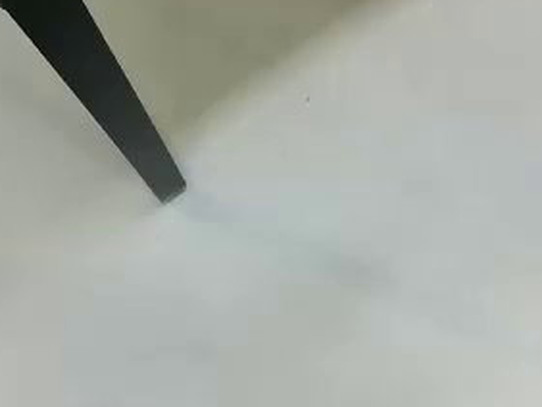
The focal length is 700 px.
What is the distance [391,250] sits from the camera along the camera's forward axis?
0.24 meters

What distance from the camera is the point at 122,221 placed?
0.24 m

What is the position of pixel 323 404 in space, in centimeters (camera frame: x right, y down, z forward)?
(1.9, 6.6, 22.6)

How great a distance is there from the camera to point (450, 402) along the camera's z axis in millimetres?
227

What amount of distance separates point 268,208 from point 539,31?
12.6 cm

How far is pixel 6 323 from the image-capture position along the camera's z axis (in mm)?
230

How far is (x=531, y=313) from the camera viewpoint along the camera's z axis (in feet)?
0.76

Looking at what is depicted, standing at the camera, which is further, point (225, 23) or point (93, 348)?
point (225, 23)

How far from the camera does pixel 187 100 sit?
246mm

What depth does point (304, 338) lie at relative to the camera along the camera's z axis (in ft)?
0.76

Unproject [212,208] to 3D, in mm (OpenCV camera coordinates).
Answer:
(-20, 2, 238)

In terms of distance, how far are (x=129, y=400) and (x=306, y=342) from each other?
0.06 meters

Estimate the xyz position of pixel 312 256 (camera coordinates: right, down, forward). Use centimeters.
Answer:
(1.4, 1.8, 23.6)

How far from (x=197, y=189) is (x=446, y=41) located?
4.23 inches

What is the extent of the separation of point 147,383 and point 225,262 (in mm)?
49

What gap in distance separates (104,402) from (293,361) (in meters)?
0.07

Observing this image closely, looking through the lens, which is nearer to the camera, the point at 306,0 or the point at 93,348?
the point at 93,348

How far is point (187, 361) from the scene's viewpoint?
22.9 centimetres

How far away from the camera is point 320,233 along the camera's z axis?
0.24 meters

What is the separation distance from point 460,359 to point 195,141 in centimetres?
11.9
